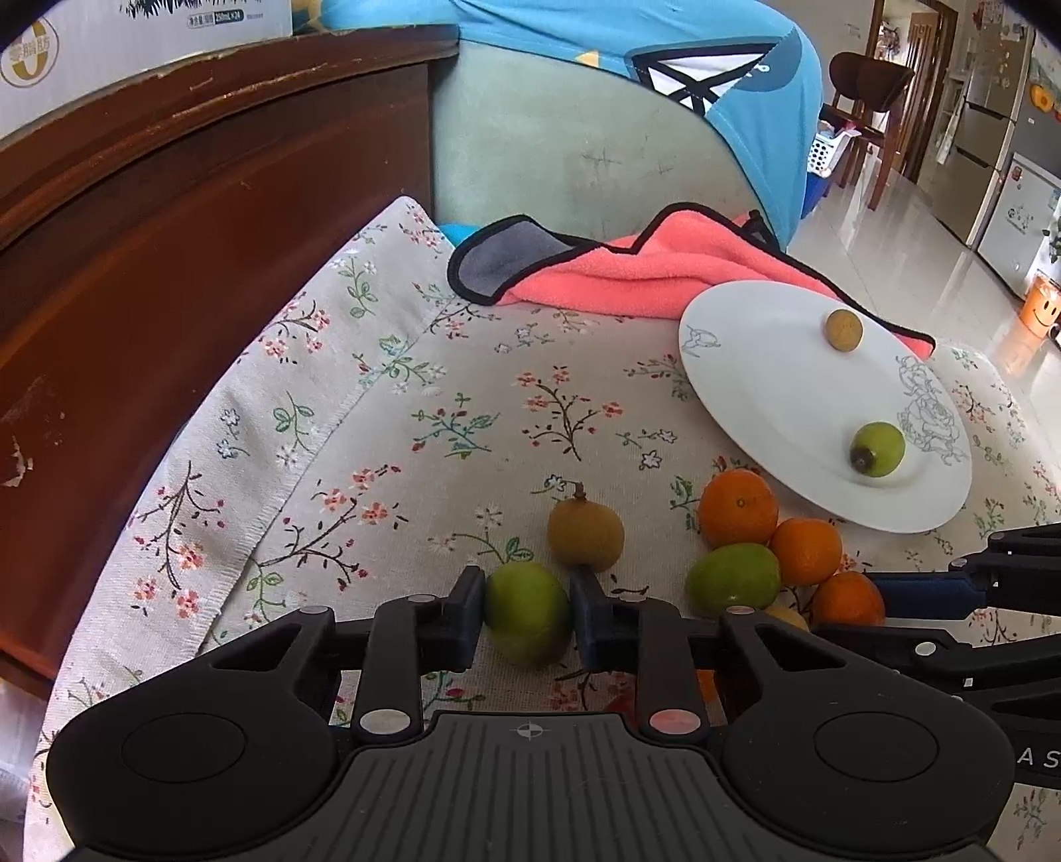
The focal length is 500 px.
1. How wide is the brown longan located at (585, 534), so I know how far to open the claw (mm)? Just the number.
30
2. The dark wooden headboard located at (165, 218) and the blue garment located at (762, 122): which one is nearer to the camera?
dark wooden headboard
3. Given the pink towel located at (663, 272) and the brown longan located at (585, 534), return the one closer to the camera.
brown longan
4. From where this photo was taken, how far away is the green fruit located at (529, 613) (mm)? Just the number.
133
